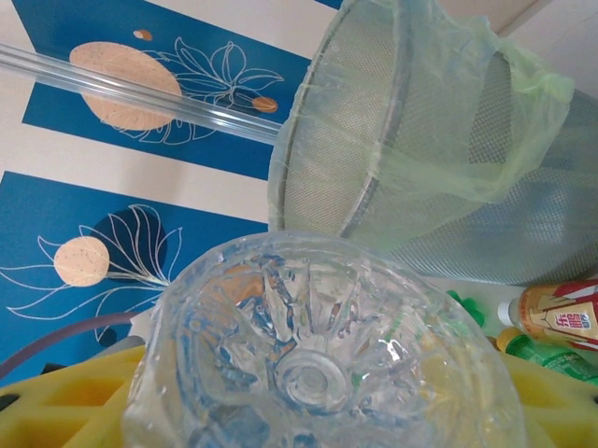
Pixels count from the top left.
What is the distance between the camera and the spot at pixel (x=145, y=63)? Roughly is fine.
approx. 75 cm
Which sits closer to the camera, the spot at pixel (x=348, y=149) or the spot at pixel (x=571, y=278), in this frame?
the spot at pixel (x=571, y=278)
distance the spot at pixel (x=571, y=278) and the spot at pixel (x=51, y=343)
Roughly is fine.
approx. 81 cm
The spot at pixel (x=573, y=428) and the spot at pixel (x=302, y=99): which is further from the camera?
the spot at pixel (x=302, y=99)
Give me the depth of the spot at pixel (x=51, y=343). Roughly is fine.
approx. 68 cm
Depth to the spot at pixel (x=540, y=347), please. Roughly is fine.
approx. 35 cm
